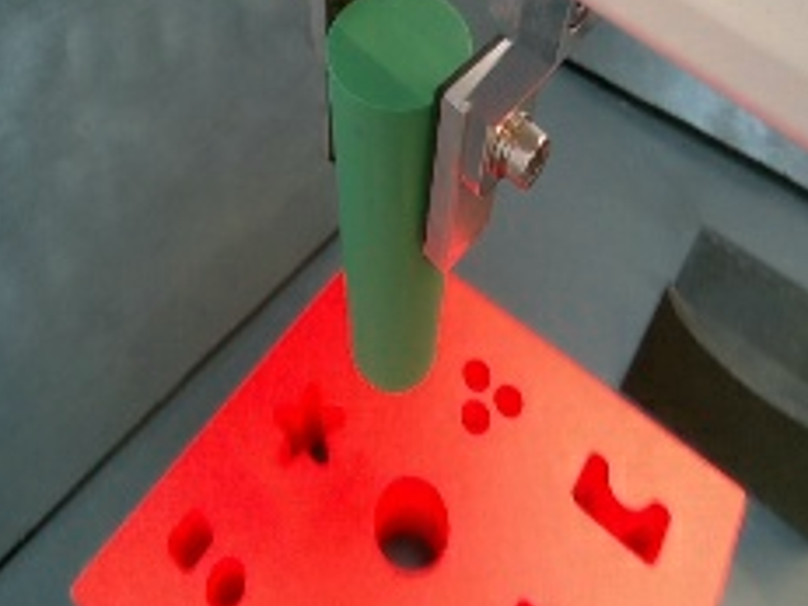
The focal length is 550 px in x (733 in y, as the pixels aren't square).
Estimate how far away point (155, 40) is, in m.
0.350
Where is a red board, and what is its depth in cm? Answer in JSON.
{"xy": [575, 579], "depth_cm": 24.6}
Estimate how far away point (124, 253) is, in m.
0.337
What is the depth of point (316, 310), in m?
0.326
